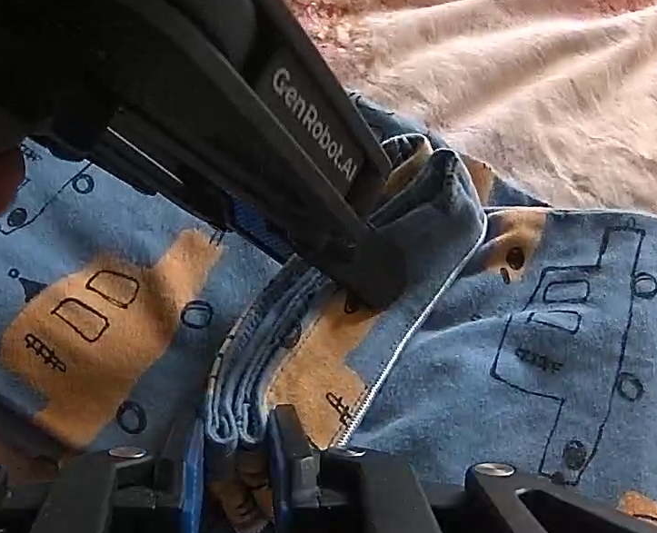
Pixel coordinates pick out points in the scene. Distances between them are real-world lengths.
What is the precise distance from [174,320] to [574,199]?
167 millimetres

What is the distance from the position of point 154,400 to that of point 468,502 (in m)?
0.112

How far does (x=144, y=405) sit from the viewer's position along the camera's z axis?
178 mm

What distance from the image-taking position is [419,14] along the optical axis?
1.075ft

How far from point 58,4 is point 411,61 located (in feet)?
0.805

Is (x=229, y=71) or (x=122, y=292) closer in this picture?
(x=229, y=71)

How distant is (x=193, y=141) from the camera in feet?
0.348

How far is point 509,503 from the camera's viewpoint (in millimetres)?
83

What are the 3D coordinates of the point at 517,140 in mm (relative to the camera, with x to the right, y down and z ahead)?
(81, -53, 280)

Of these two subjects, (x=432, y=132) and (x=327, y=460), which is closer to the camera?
(x=327, y=460)

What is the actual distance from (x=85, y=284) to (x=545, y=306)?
143 millimetres

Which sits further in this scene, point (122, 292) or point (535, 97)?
point (535, 97)

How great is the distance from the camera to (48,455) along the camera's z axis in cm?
16.5

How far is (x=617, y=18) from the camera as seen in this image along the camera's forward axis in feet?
1.136

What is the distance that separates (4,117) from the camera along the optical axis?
0.105m

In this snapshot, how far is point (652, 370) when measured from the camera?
182 mm

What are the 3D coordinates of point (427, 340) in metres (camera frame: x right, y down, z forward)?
(0.029, 0.022, 0.200)

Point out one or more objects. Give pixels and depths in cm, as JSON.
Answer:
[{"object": "pants", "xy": [574, 326], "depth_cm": 19.7}]
